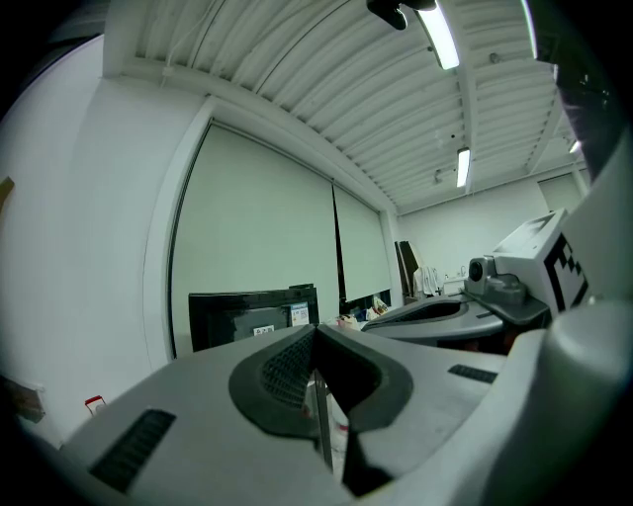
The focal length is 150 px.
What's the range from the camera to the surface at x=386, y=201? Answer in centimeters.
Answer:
Its depth is about 327.9 centimeters.
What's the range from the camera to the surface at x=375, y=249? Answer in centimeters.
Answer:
Its depth is about 280.6 centimeters.
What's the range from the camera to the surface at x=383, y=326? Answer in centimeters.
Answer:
Its depth is about 11.3 centimeters.
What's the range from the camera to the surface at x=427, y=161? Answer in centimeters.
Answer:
Its depth is about 207.3 centimeters.
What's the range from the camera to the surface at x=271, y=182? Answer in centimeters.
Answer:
Its depth is about 138.1 centimeters.
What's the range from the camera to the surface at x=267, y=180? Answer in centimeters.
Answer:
Its depth is about 135.2 centimeters.
